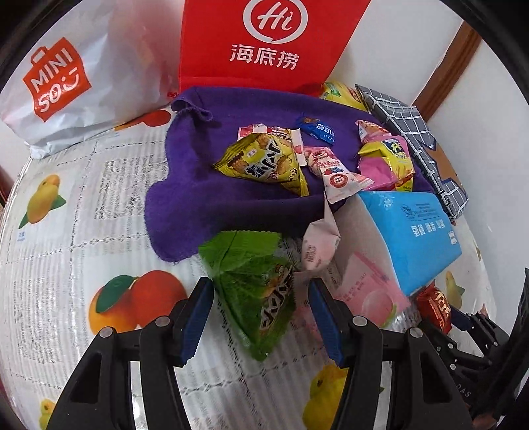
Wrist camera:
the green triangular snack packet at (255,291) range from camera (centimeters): 10.6
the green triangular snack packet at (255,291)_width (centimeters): 4.5
